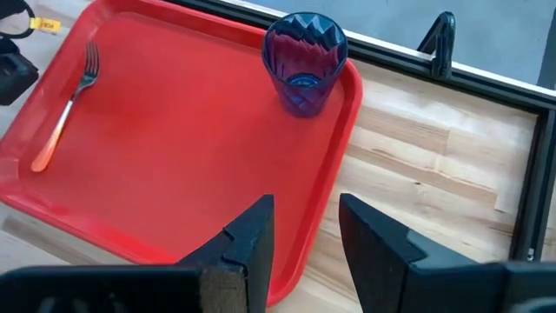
From the camera, how far is the spot at (x=508, y=145)?
368 millimetres

Checking: how far is the spot at (x=526, y=159) from the spot at (x=349, y=211)?
400 millimetres

How far does the camera sit from the can?
can't see any can

